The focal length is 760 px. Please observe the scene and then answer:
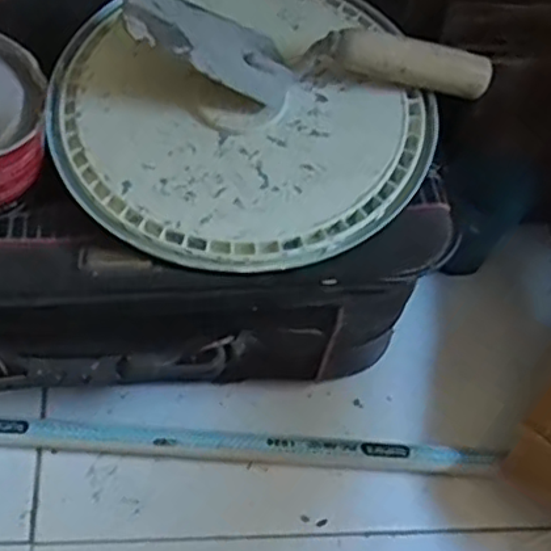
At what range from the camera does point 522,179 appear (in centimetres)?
68.8

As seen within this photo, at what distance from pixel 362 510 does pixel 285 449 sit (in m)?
0.078

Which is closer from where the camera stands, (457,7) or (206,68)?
(206,68)

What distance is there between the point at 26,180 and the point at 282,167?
19.3 cm

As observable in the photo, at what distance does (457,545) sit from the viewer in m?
0.625

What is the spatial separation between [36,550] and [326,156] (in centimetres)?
37.4

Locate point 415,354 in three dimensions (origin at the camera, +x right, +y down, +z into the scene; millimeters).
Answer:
(127, 72, 709)

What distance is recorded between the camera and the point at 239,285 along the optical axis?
535mm

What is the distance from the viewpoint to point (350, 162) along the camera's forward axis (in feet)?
1.926

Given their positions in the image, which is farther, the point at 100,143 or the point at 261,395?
the point at 261,395

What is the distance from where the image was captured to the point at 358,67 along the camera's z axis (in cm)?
59.5

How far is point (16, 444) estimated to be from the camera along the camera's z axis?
0.601 m

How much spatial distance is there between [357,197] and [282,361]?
0.520 ft

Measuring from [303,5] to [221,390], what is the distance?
343mm

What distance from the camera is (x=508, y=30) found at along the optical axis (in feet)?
2.212

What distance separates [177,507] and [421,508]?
19.7 centimetres

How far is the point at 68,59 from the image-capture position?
61.9 centimetres

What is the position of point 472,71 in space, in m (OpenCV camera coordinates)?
(0.155, -0.161, 0.610)

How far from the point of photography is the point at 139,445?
612 mm

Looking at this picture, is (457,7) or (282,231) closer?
(282,231)

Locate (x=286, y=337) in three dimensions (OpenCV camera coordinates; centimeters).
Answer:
(0.8, 4.8, 59.7)
